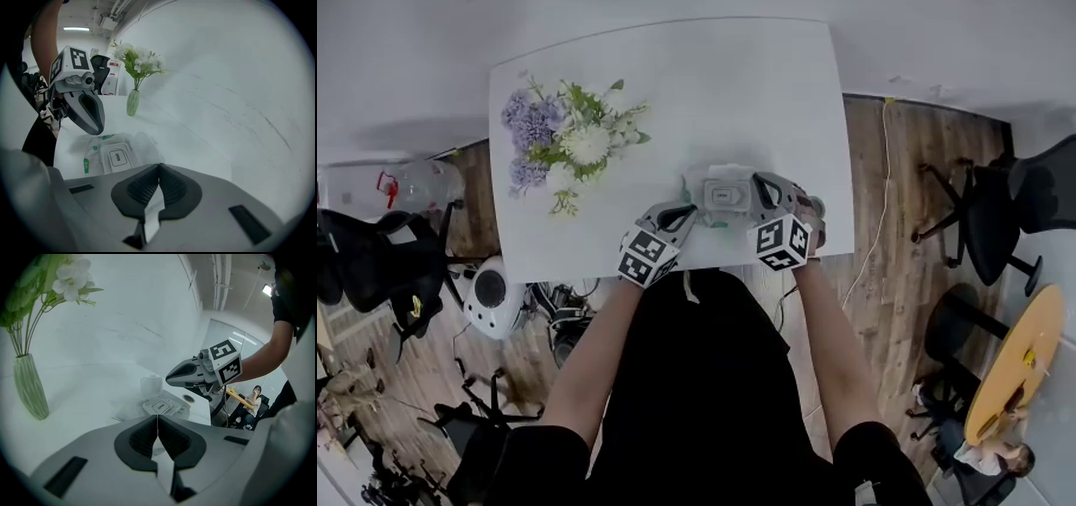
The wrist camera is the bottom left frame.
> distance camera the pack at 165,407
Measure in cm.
17.7 cm
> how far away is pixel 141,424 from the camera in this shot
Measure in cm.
7.5 cm
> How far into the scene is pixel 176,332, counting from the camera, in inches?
39.0 in
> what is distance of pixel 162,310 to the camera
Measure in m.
0.582 m
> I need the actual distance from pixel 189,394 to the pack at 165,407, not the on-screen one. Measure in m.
0.288 m
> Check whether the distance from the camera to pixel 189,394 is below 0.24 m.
no
